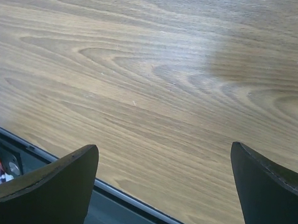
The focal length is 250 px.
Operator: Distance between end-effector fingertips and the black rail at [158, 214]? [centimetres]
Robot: 20.0 cm
